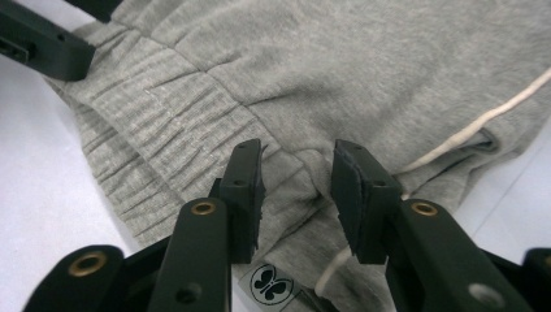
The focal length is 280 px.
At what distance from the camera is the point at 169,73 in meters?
0.112

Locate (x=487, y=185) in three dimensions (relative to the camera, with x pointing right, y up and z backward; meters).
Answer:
(0.092, -0.013, -0.122)

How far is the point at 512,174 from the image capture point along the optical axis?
123 millimetres

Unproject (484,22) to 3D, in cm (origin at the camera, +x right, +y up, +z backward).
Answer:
(8.0, 5.1, -10.7)

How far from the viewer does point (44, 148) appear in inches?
6.04

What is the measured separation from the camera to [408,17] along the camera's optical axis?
11.6cm

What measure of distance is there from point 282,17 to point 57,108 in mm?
141

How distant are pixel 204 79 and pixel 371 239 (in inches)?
3.10

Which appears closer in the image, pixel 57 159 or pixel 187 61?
pixel 187 61

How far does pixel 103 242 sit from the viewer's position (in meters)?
0.128

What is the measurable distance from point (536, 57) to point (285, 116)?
0.087 meters

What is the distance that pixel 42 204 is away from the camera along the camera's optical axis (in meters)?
0.139

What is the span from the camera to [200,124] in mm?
101

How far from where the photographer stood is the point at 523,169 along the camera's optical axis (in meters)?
0.123

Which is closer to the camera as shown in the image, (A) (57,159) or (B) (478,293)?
(B) (478,293)

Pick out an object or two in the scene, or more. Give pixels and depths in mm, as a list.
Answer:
- butterfly label [269, 285]: 103 mm
- cream drawstring [481, 120]: 91 mm

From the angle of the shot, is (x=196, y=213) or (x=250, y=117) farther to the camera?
(x=250, y=117)

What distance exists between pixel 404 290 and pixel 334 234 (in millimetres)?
34
